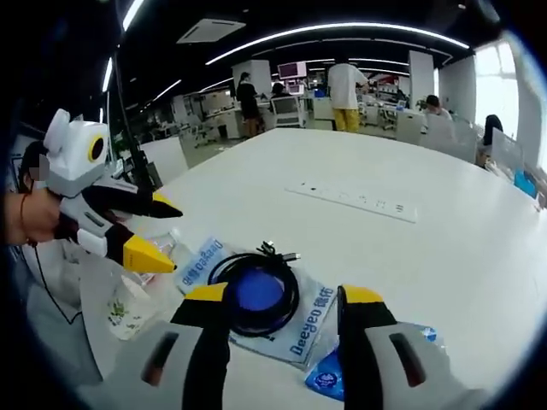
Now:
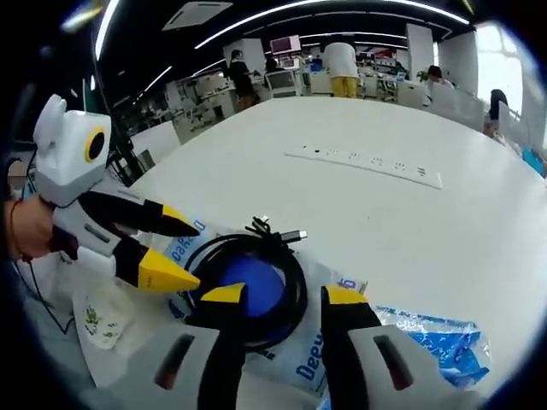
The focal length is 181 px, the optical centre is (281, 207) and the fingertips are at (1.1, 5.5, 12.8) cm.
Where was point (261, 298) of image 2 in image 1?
[264, 298]
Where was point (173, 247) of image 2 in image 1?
[197, 259]
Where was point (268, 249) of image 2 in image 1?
[272, 265]
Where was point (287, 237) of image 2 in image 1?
[287, 257]
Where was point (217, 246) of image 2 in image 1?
[233, 261]
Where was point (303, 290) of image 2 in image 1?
[296, 295]
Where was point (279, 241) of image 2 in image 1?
[281, 259]
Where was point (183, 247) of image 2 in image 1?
[205, 259]
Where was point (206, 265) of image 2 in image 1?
[225, 274]
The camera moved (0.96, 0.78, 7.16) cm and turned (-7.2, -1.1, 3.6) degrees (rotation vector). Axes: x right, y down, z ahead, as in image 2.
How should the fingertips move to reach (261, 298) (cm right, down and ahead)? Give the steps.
Match in image 1: (264, 298)
Lens distortion: too large to triangulate
Depth by eye ≈ 14.1 cm
Right of the camera ≈ -1.7 cm
Down from the camera ≈ 7.8 cm
Offset = (right, down, depth) − fingertips = (-1.7, 7.8, 14.1) − (1.1, 5.5, 12.8) = (-2.8, 2.3, 1.3) cm
Between the fingers? no
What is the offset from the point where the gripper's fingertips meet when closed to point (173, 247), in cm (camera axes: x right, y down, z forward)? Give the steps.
Match in image 1: (197, 259)
Lens distortion: too large to triangulate
Depth by eye ≈ 18.6 cm
Right of the camera ≈ -12.9 cm
Down from the camera ≈ 4.7 cm
Offset = (right, down, depth) − fingertips = (-12.9, 4.7, 18.6) − (1.1, 5.5, 12.8) = (-14.0, -0.8, 5.8) cm
Between the fingers? no
